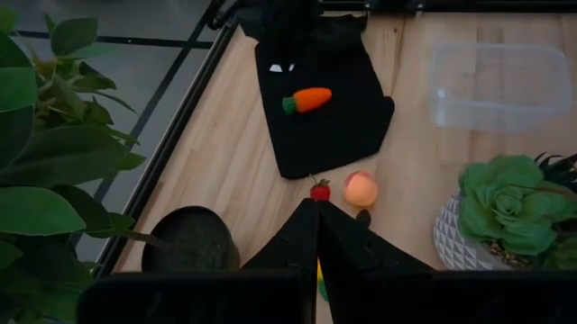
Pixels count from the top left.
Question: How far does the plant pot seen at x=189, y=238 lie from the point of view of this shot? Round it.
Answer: approximately 40 cm

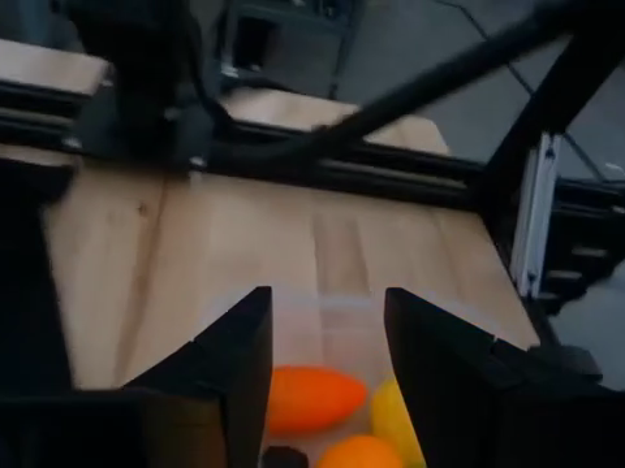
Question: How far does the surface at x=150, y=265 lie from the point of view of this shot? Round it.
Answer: approximately 32 cm

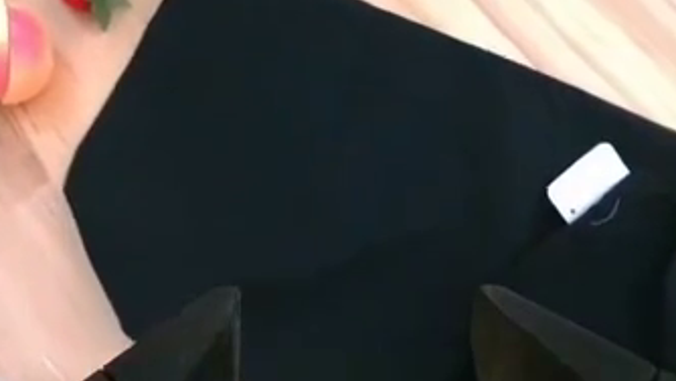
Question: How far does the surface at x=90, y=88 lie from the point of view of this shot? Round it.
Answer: approximately 36 cm

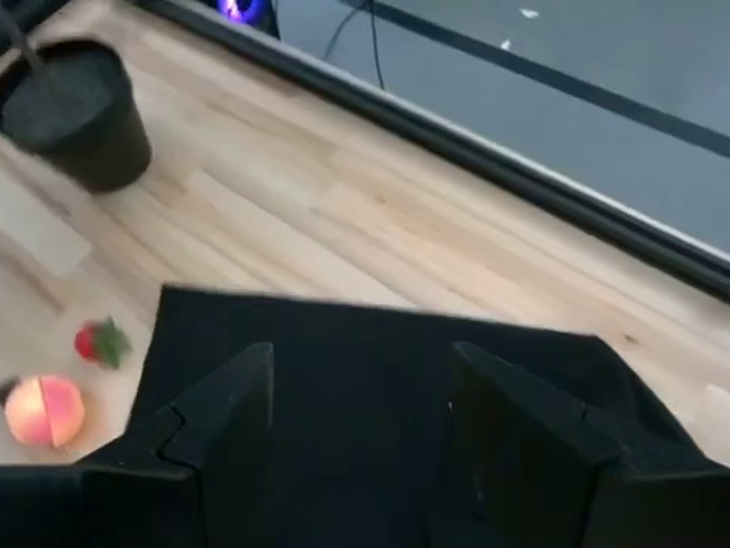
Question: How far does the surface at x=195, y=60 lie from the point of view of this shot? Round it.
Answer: approximately 54 cm

